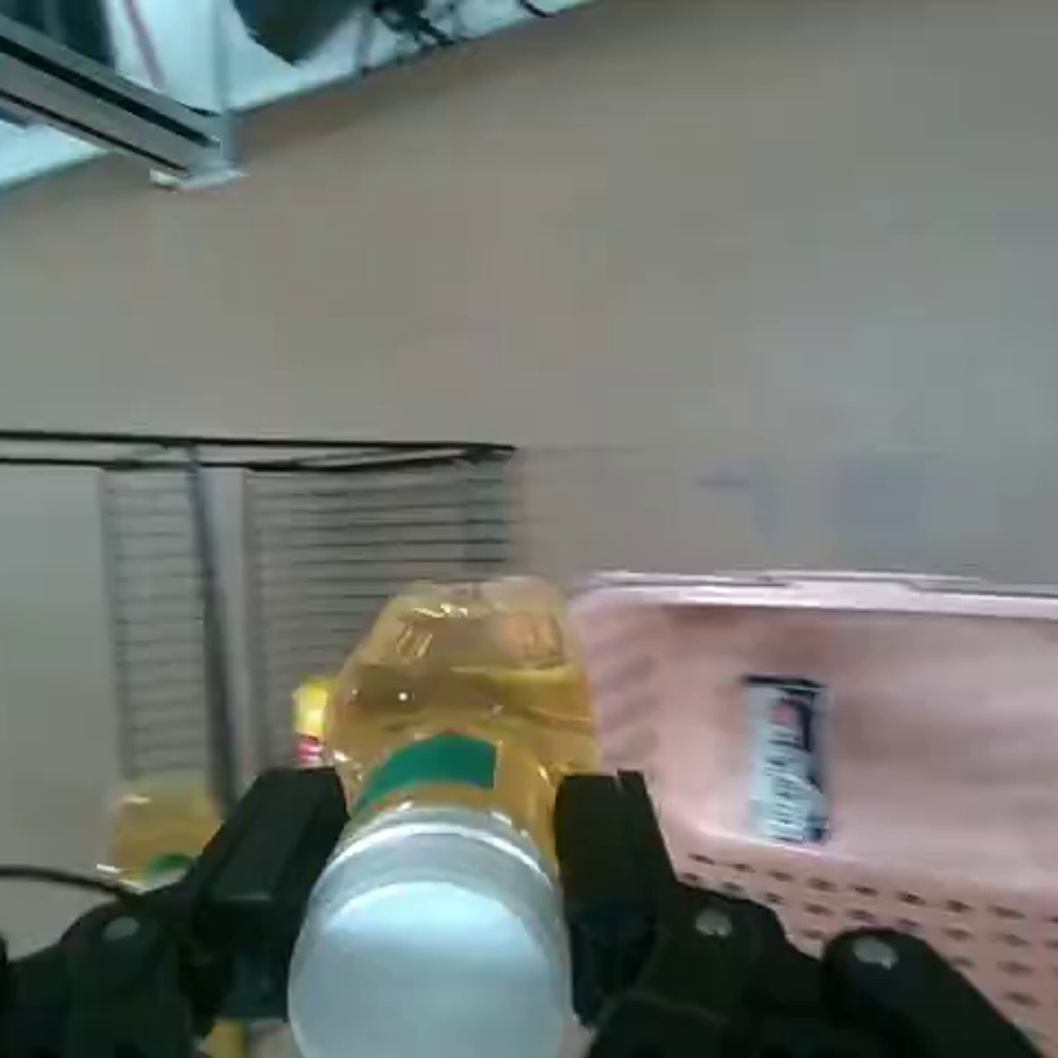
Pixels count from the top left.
The white packet at x=783, y=761 length?
=> Approximately 8.9 centimeters.
Set the gripper width for the white packet at x=783, y=761: how wide is it?
=> Approximately 3.9 centimeters.
